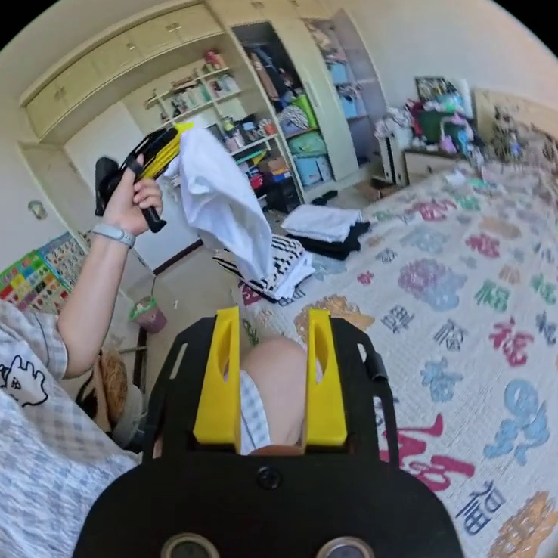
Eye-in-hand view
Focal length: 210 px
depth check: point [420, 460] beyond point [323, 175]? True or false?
false
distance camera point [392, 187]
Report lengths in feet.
5.8 ft
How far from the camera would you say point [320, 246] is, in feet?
2.3 ft
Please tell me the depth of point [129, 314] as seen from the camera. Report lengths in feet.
4.9 ft
